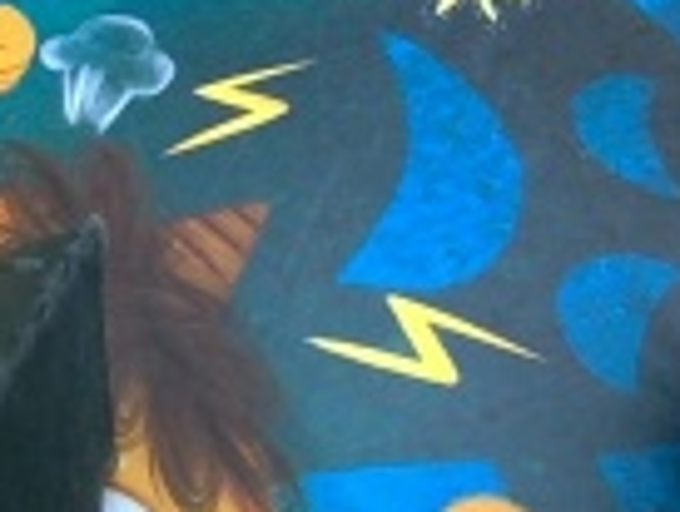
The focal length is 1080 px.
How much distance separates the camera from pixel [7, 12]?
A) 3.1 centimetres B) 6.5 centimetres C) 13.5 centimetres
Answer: C)
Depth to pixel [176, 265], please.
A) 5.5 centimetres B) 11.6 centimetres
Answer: B)
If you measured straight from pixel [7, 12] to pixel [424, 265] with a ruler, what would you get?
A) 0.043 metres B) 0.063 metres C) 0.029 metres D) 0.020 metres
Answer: B)
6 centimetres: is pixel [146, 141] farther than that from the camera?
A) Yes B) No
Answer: A)
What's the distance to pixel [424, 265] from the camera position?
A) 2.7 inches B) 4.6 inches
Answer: B)
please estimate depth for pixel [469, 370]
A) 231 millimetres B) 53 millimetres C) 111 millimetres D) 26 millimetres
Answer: C)
